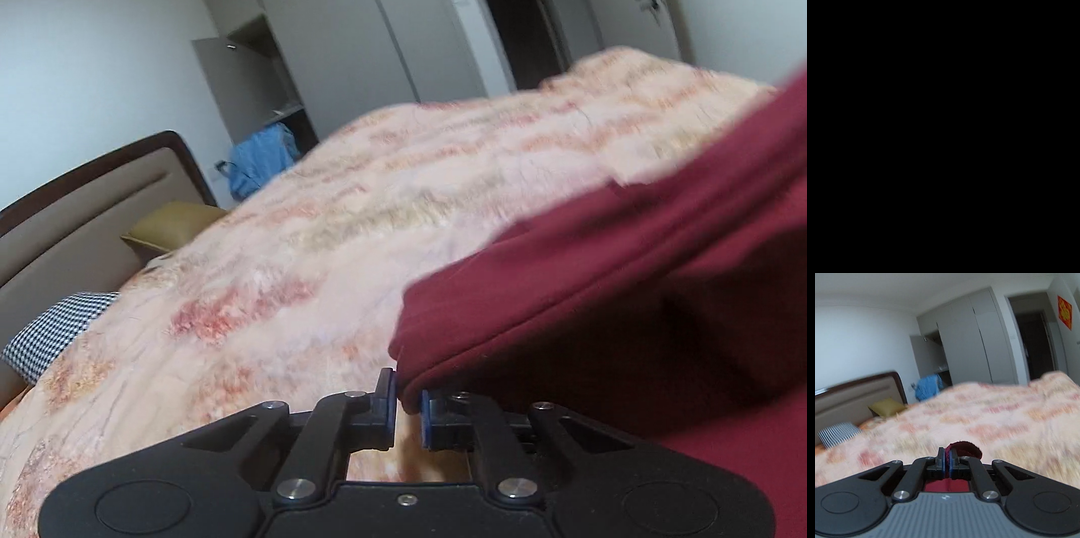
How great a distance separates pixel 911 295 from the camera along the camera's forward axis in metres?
2.366

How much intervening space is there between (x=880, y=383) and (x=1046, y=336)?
407.1 cm

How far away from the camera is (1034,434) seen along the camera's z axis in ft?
1.493

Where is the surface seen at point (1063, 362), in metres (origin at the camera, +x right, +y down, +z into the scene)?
(2.770, -1.076, 2.731)

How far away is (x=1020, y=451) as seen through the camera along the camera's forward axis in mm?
393

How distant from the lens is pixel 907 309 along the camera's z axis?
2736mm

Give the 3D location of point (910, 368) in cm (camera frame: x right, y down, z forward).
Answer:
(-71.2, -71.2, 279.2)

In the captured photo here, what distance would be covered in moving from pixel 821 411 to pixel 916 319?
2768mm

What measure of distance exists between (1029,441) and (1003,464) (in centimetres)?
42.5

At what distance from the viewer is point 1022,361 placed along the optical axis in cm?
234.7

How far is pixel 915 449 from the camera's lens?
592 millimetres

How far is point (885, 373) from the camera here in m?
2.094

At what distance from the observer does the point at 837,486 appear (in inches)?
1.91

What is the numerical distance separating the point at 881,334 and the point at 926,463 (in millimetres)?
2753

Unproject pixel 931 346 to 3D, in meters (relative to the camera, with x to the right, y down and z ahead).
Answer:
(-0.369, -1.387, 3.373)

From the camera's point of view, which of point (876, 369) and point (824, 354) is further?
point (876, 369)

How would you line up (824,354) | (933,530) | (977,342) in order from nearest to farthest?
(933,530), (824,354), (977,342)

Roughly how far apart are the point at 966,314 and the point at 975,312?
0.172 m

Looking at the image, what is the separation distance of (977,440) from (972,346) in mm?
2479

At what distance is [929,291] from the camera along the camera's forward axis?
7.852 feet

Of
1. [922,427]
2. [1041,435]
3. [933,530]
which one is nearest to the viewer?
[933,530]

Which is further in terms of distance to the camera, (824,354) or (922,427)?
(824,354)

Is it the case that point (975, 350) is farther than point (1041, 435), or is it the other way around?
point (975, 350)
